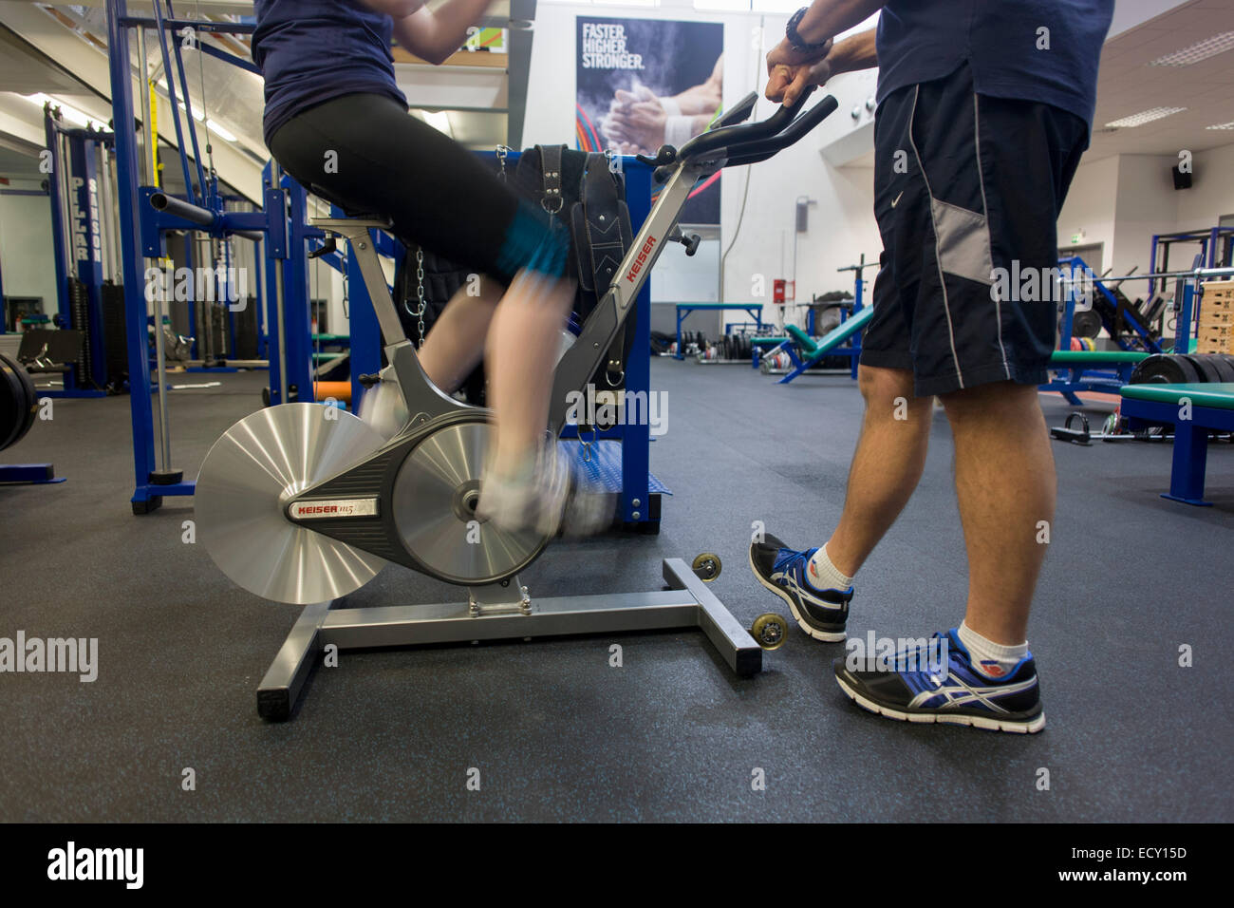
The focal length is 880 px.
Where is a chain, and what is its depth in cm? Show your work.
Location: (420, 293)
Endpoints: (418, 246), (420, 348)
Apparent size = sqrt((420 - 418)^2 + (348 - 246)^2) = 102 px
Real size ≈ 20.7 cm
Depth = focal length * real size / apparent size = 880 * 20.7 / 102 = 178.6 cm
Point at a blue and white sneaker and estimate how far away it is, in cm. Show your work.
Location: (945, 690)
Endpoints: (837, 674), (1039, 702)
Apparent size = sqrt((1039 - 837)^2 + (702 - 674)^2) = 204 px
Real size ≈ 29.4 cm
Depth = focal length * real size / apparent size = 880 * 29.4 / 204 = 126.8 cm
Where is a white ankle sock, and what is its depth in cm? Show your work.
Location: (990, 652)
Endpoints: (957, 635), (1015, 665)
Apparent size = sqrt((1015 - 957)^2 + (665 - 635)^2) = 65 px
Real size ≈ 9.3 cm
Depth = focal length * real size / apparent size = 880 * 9.3 / 65 = 125.9 cm
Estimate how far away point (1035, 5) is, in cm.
114.1
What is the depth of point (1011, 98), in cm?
113.3
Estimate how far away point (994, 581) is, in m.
1.232
